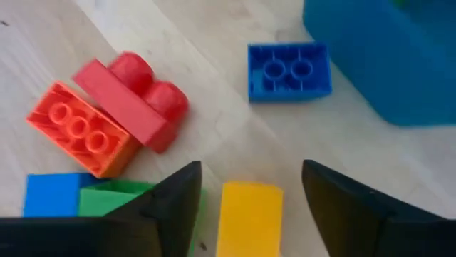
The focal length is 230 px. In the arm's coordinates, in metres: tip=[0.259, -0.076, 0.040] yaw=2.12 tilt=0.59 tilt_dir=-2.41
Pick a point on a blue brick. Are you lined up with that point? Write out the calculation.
Blue brick: pixel (288, 66)
Spot straight below the gripper: (253, 173)
Error right in the image: about 0.025 m
Error up in the image: about 0.066 m
Image right, in the arm's axes = (cos(yaw), sin(yaw)) = (cos(2.12), sin(2.12)) = (-0.522, 0.853)
Image up, in the arm's axes = (-sin(yaw), cos(yaw)) = (-0.853, -0.522)
Move = error right * image right + error up * image up = 0.025 * (-0.522, 0.853) + 0.066 * (-0.853, -0.522) = (-0.069, -0.013) m
New position = tip + move = (0.259, -0.076) + (-0.069, -0.013) = (0.190, -0.089) m
Length of the move = sqrt((-0.069)^2 + (-0.013)^2) = 0.070 m
Lined up (within 0.02 m)? 0.070 >= 0.02, so no
